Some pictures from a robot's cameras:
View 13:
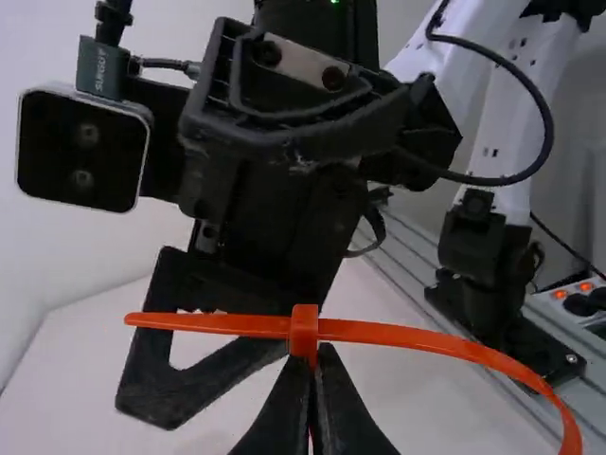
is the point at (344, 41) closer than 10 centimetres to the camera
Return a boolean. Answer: false
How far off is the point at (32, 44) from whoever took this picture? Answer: It's roughly 64.9 centimetres from the lens.
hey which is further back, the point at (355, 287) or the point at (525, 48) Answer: Farther: the point at (355, 287)
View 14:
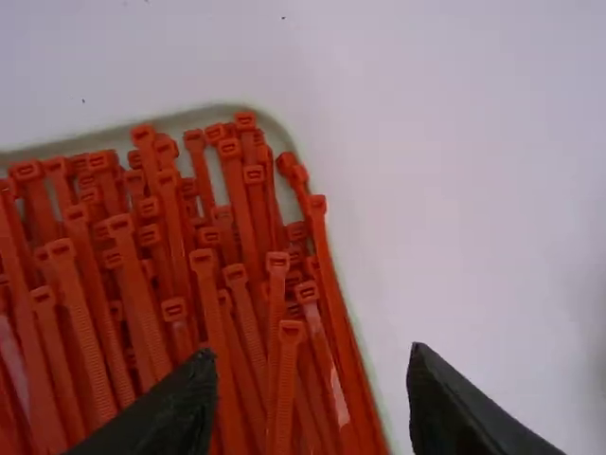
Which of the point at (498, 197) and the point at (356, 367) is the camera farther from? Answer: The point at (498, 197), it's more distant.
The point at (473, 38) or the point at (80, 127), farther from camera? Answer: Looks like the point at (473, 38).
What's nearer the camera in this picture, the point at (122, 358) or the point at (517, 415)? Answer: The point at (122, 358), I think.
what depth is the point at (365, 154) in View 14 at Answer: Maybe 18.5 centimetres.
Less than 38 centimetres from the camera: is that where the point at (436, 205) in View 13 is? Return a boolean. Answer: false
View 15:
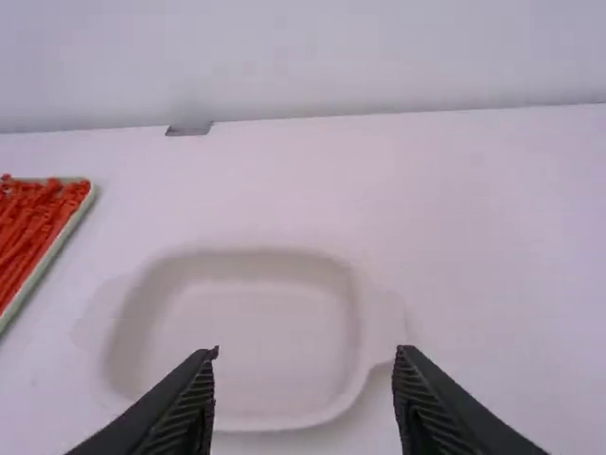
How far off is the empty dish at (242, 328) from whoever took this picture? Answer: The depth is 30.4 centimetres.
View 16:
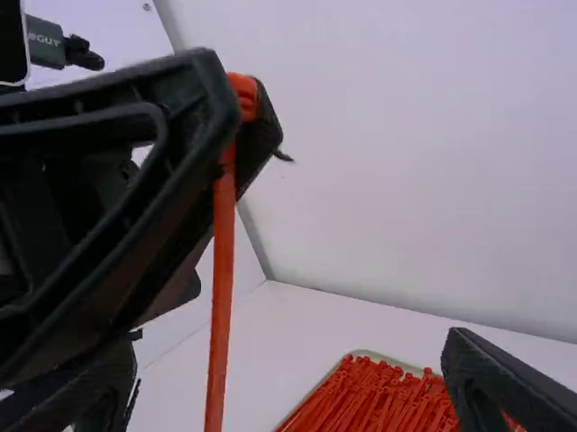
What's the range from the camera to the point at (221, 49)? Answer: 75.0 centimetres.
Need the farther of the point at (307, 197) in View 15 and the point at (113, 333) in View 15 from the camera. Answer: The point at (307, 197) in View 15 lies farther out.
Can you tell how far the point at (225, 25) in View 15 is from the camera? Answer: It's 46.4 centimetres away.
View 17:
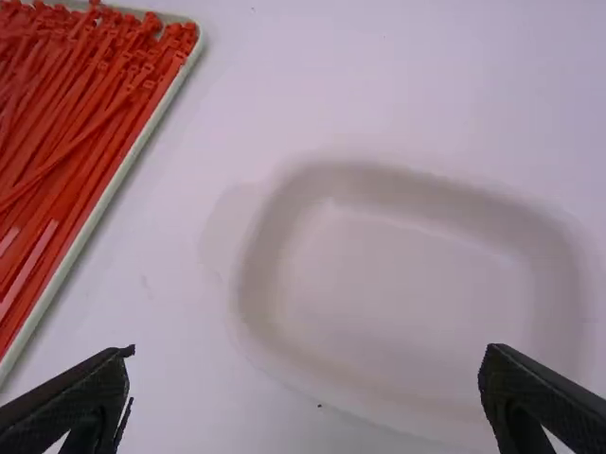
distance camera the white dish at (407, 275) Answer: About 24.0 centimetres from the camera.
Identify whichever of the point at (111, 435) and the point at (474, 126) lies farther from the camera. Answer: Looks like the point at (474, 126).
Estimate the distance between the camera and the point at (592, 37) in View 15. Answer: It's about 44.2 centimetres away.
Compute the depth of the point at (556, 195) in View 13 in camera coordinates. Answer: About 121.8 centimetres from the camera.
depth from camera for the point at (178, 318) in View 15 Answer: Maybe 31.6 centimetres.
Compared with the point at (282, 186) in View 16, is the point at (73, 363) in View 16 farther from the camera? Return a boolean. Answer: false
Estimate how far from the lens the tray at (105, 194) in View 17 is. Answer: That's 27.3 centimetres.
